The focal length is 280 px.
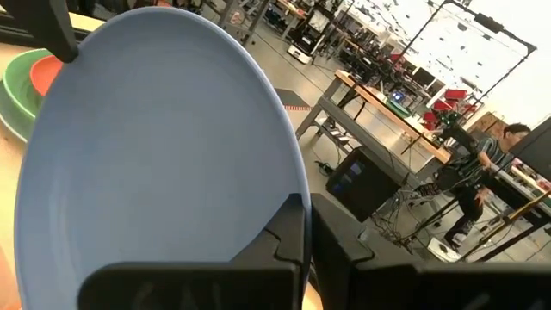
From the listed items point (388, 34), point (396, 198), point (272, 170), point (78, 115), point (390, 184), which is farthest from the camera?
point (388, 34)

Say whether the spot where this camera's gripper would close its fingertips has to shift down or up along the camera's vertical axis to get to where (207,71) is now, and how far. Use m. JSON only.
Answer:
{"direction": "up", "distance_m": 0.059}

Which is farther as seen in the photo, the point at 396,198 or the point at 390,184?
the point at 396,198

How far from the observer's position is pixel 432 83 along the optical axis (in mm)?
4203

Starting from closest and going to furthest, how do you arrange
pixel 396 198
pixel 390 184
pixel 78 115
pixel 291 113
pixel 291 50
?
pixel 78 115 → pixel 390 184 → pixel 396 198 → pixel 291 113 → pixel 291 50

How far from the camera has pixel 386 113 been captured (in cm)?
223.6

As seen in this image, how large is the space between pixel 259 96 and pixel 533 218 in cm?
298.1

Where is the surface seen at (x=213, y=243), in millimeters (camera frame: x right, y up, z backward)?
(-31, -43, -141)

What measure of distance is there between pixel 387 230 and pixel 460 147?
92.8cm

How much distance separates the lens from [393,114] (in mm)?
2205

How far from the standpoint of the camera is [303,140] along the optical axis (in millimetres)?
3035

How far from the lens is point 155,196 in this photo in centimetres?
15.7

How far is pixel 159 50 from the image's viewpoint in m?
0.140

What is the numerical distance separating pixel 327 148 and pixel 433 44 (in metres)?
2.586

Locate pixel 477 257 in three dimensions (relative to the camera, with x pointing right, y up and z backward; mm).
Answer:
(2031, -1011, -2792)

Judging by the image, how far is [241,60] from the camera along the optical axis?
0.384 feet

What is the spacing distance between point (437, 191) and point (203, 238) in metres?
2.841

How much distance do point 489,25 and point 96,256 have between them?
3352 millimetres

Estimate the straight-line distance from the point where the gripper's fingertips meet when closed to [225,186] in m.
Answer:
0.045

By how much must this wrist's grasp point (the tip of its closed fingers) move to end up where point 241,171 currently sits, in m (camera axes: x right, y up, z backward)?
(-0.027, 0.012, -0.022)

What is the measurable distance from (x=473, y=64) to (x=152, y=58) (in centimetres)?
488.0

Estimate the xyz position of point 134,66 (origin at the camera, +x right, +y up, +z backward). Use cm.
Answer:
(-7.6, 4.9, -14.9)

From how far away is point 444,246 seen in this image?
2.620 m

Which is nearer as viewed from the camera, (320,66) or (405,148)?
(405,148)

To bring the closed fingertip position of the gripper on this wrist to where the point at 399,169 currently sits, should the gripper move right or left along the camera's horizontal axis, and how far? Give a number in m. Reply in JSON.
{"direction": "right", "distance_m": 0.968}

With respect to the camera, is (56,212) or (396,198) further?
(396,198)

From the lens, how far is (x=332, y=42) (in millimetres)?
5406
